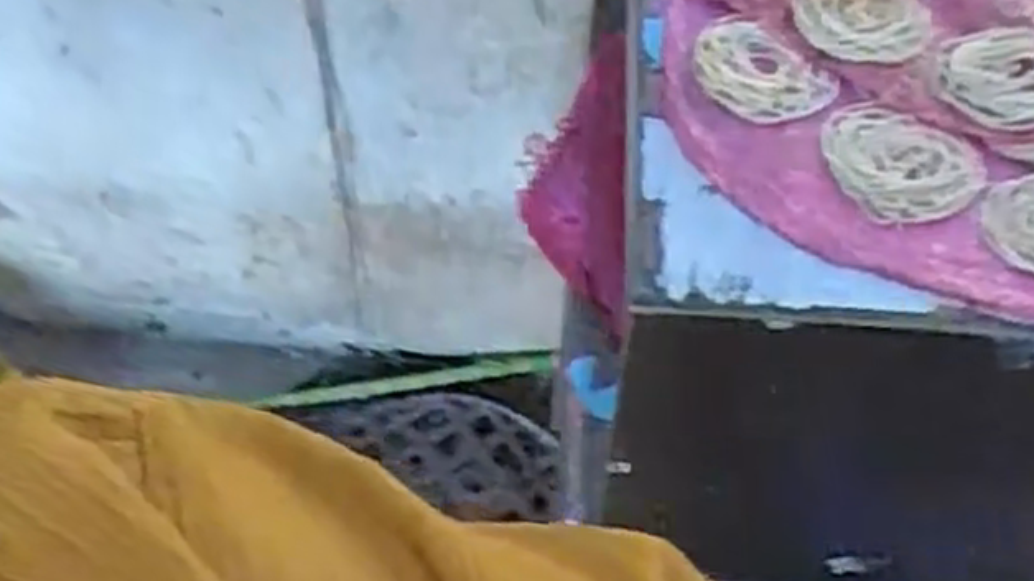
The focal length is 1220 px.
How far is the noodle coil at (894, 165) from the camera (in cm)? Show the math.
Endpoints: (820, 131), (976, 198)
Physical size: about 7.9 cm
Apparent size = sqrt((976 - 820)^2 + (198 - 131)^2) = 170 px
Depth = focal length * physical size / apparent size = 1220 * 7.9 / 170 = 56.7 cm
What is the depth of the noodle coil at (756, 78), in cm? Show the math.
Endpoints: (704, 27), (821, 111)
Physical size: about 7.1 cm
Apparent size = sqrt((821 - 704)^2 + (111 - 27)^2) = 144 px
Depth = focal length * physical size / apparent size = 1220 * 7.1 / 144 = 60.2 cm
